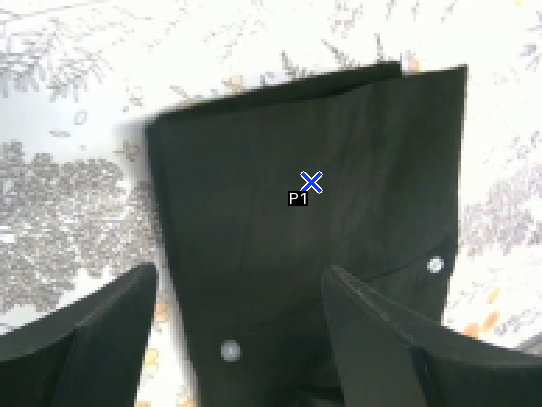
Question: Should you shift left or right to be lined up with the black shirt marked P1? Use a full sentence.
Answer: Aligning the TCP with the black shirt marked P1 requires a shift to the right.

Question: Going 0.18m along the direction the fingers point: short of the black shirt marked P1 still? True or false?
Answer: false

